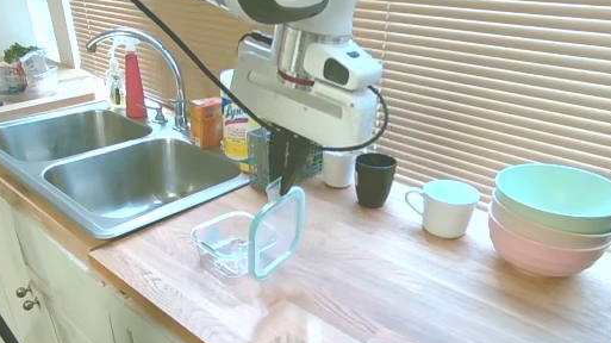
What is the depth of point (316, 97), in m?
0.543
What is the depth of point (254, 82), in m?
0.588
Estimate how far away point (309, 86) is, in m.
0.536
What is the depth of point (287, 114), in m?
0.574
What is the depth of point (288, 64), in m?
0.517
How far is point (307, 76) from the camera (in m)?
0.530
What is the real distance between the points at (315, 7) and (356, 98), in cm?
10.3
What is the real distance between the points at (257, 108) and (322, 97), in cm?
9.9
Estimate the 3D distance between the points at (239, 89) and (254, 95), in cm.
2.5
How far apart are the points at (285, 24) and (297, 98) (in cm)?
8.7
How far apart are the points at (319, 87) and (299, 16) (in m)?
0.089
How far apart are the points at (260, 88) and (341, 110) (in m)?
0.117
